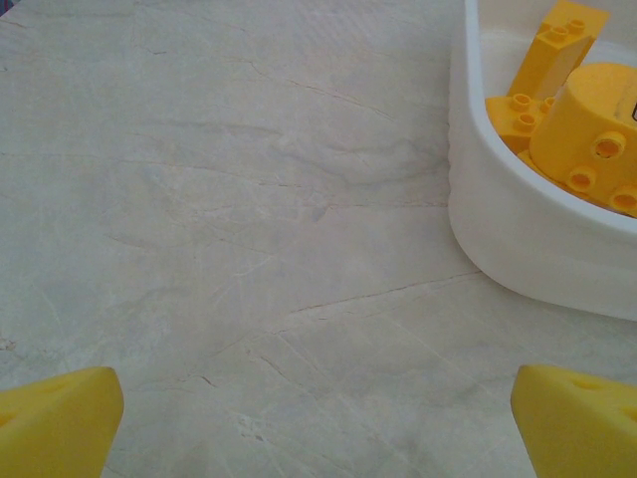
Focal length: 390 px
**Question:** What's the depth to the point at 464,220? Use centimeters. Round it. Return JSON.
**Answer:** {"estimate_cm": 16}

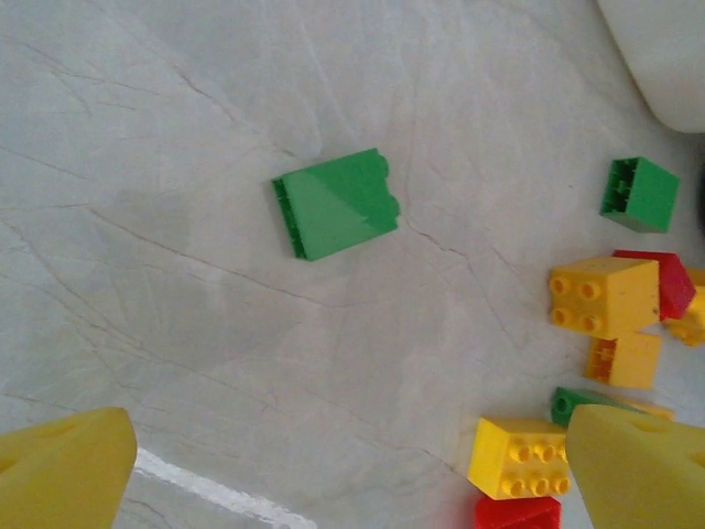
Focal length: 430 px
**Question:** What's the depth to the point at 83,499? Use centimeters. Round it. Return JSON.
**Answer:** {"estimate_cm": 8}

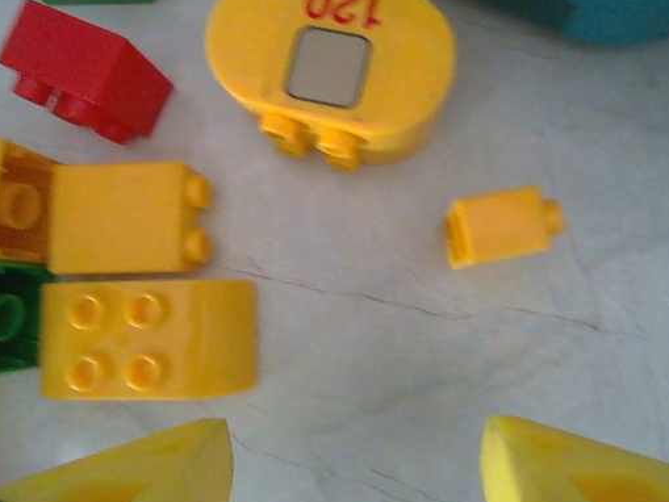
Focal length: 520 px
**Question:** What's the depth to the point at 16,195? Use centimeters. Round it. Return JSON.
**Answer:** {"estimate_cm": 15}

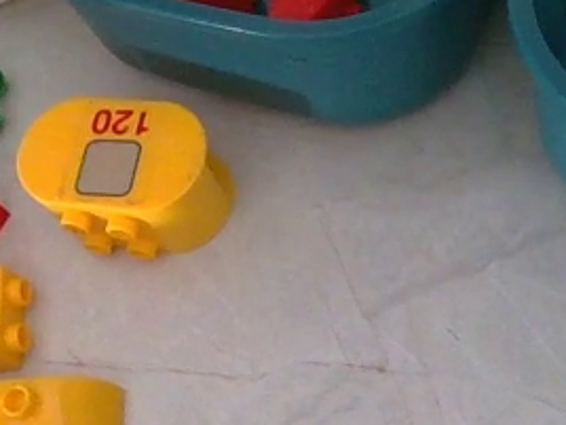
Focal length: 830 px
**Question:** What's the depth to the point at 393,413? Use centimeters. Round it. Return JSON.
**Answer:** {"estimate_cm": 23}

